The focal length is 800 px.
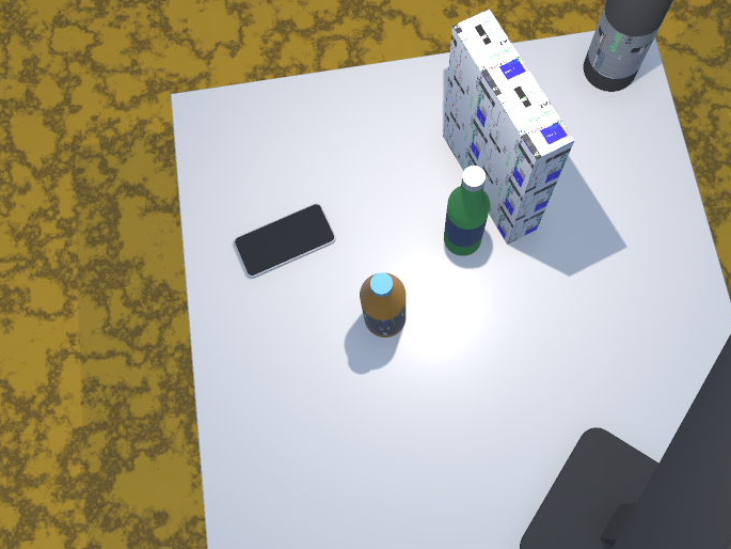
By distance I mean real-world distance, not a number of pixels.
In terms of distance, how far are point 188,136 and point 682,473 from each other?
91.7 cm

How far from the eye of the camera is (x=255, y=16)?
6.984 feet

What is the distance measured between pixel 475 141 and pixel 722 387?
1.575ft

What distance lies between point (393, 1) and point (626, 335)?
4.142 feet

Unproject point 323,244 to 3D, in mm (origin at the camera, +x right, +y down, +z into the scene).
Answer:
(-66, -48, 1268)

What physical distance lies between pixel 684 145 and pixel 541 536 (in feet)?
2.169

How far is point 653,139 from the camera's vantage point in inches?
51.31

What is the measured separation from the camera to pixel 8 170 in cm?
202.7

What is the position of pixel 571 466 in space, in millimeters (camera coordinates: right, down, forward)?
(296, 275, 1143)

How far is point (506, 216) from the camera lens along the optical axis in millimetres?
1195

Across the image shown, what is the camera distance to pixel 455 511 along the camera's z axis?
114.2 centimetres

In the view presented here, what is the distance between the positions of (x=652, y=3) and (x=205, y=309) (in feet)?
2.586

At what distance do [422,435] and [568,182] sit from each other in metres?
0.468

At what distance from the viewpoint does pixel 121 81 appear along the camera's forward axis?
6.854 ft

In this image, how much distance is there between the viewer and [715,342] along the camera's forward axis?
3.926 feet

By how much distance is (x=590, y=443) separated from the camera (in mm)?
1151

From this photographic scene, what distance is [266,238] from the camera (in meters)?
1.276

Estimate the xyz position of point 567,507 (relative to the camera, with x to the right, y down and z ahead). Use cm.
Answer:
(28.5, 33.0, 112.6)
